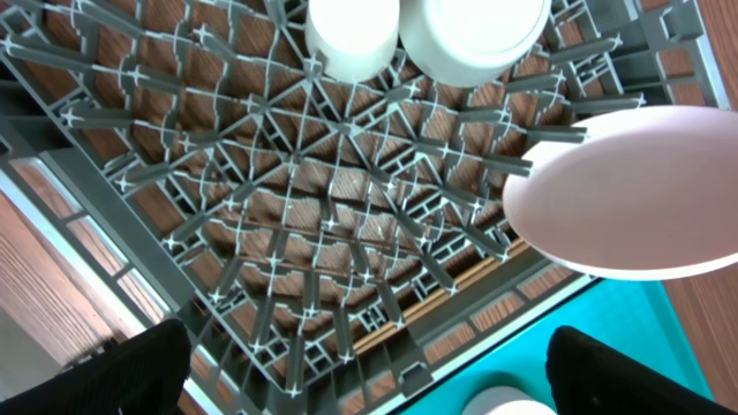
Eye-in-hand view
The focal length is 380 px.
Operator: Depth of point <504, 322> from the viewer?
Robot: The camera is 32.0 cm from point <504, 322>.
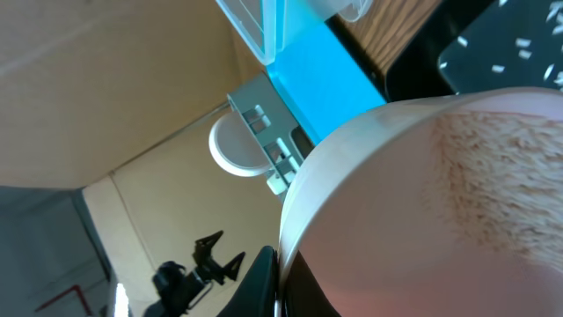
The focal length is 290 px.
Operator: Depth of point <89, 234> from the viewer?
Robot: The camera is 197.6 cm from point <89, 234>.
